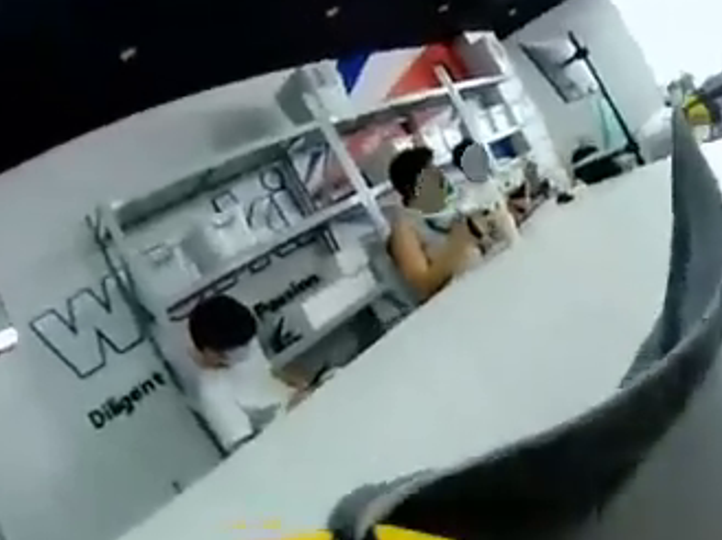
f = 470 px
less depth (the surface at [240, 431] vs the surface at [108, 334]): the surface at [240, 431]
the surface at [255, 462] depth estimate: 1.00 m
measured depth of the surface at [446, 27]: 5.28 m
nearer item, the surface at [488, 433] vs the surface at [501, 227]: the surface at [488, 433]
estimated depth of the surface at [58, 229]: 2.65 m
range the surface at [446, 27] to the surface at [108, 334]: 5.15 m
